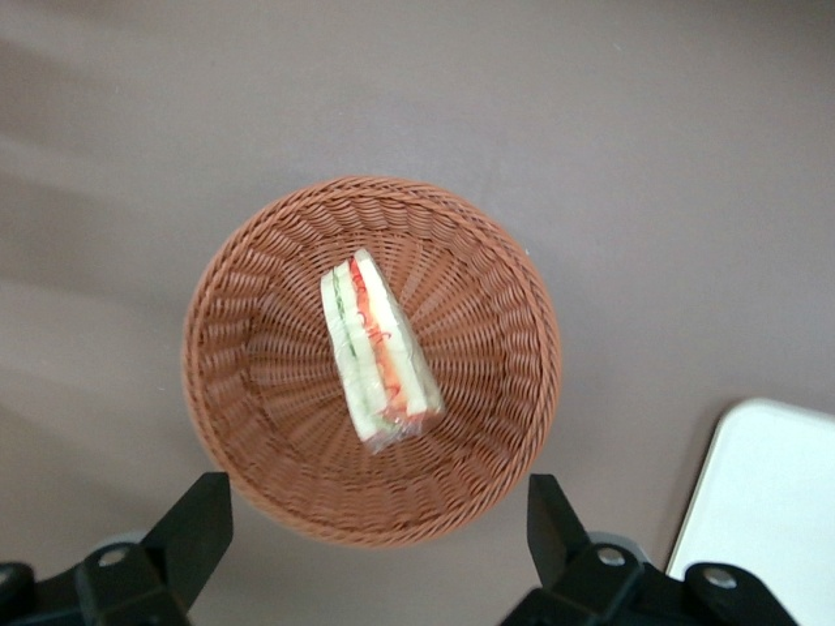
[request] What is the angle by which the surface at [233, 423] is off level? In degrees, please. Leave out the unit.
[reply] 57
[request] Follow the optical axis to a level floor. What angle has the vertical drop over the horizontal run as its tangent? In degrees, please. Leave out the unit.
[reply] 84
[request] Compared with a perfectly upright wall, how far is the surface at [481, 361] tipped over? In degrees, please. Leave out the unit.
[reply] 83
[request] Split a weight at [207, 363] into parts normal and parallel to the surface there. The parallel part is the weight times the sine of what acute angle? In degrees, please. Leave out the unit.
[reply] 66
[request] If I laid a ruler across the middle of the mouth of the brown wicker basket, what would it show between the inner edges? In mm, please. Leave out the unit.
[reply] 274
